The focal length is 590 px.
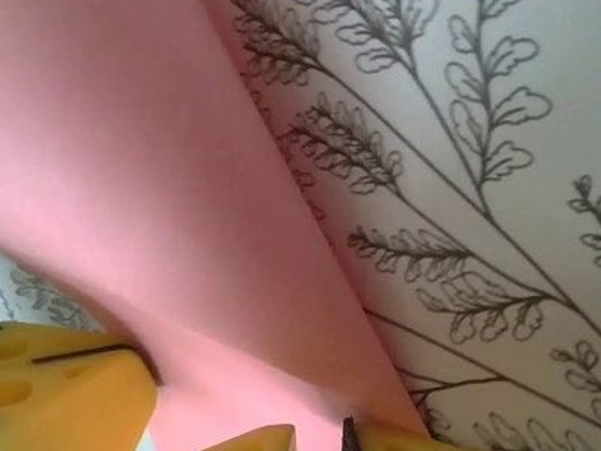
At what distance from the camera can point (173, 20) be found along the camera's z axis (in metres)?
0.071

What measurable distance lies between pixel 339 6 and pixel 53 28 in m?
0.031

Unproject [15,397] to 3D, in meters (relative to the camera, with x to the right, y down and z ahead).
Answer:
(-0.059, 0.035, 0.123)

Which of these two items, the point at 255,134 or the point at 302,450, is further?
the point at 302,450

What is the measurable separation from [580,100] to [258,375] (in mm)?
75

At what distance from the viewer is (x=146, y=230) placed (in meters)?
0.071

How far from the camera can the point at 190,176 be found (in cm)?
7.1

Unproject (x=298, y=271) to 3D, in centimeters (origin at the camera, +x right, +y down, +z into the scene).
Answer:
(0.0, 0.6, 7.7)

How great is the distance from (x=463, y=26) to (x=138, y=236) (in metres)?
0.043

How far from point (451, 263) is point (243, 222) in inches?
1.01

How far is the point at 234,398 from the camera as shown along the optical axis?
0.391 feet

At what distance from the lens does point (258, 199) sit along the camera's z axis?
75 mm

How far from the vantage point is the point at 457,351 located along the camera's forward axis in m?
0.074

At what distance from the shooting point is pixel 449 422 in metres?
0.080

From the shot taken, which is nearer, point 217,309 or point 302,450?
point 217,309

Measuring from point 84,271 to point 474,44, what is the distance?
0.175 feet

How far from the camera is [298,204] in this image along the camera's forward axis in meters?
0.079

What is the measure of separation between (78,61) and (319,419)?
2.67 inches

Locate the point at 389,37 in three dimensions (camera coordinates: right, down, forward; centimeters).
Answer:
(1.0, -2.0, 6.3)

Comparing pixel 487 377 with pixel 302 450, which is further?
pixel 302 450

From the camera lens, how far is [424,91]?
63 millimetres
